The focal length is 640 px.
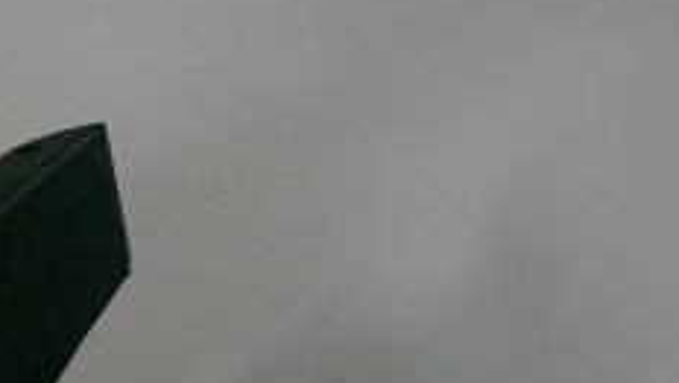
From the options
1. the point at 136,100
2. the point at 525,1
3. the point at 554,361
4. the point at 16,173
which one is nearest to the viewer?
the point at 16,173

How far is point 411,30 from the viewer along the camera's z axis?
0.646ft

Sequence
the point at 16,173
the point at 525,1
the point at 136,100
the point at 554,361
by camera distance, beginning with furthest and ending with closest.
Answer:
1. the point at 525,1
2. the point at 136,100
3. the point at 554,361
4. the point at 16,173

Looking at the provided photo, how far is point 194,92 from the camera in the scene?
0.182m

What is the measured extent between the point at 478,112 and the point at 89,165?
0.119m

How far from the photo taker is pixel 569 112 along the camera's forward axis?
17.9 cm

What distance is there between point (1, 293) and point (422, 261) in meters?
0.100

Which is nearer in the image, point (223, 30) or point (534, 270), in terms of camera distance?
point (534, 270)

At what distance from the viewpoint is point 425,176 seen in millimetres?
166

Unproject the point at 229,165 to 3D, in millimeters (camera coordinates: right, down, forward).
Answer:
(-28, -7, 168)

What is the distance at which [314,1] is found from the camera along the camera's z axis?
0.669 feet

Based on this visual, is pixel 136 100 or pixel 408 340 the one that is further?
pixel 136 100

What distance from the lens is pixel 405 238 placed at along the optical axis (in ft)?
0.511

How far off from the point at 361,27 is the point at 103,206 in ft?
0.417

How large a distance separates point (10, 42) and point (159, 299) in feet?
0.330

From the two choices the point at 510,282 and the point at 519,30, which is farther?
the point at 519,30

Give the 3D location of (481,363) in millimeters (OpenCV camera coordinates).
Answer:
(31, 38, 138)

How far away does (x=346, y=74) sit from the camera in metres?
0.186

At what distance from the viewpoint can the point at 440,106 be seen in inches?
7.08

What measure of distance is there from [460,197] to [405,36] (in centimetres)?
6.1

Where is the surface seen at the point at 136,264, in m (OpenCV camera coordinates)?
(-0.047, 0.017, 0.151)

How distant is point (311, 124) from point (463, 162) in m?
0.043

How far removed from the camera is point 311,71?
18.6cm
